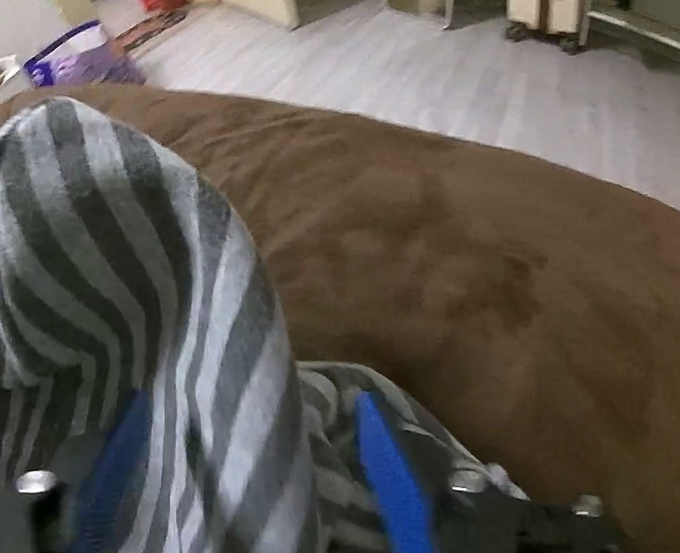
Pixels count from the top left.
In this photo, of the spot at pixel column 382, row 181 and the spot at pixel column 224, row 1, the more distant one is the spot at pixel column 224, row 1.
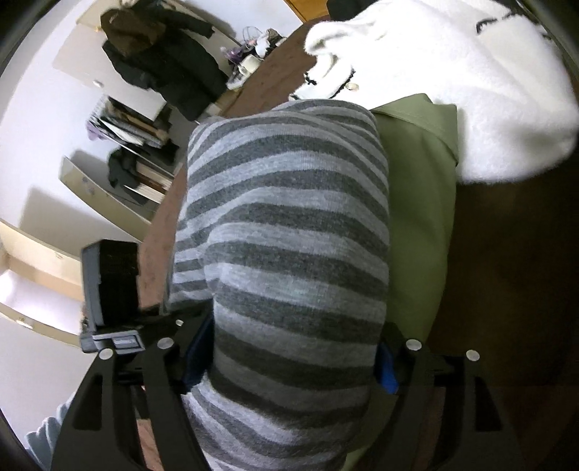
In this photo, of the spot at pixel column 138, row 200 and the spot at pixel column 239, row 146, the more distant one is the spot at pixel column 138, row 200.
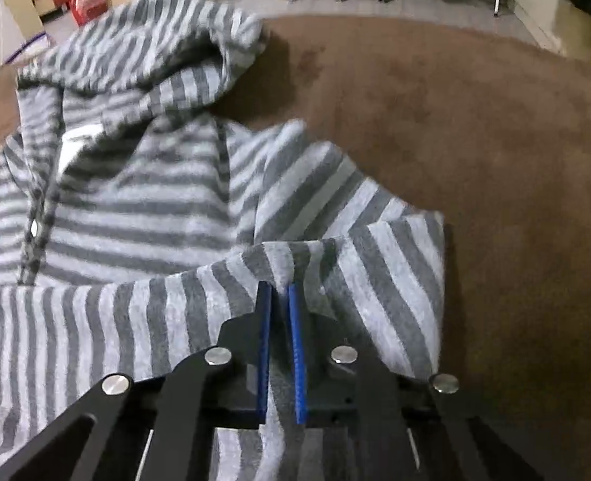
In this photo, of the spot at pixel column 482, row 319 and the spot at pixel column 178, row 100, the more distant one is the spot at pixel column 178, row 100.
